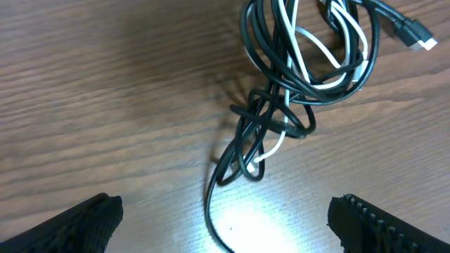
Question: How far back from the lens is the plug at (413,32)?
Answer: I'd say 19.2 centimeters.

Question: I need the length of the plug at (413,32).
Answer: Looks like 3.9 centimeters.

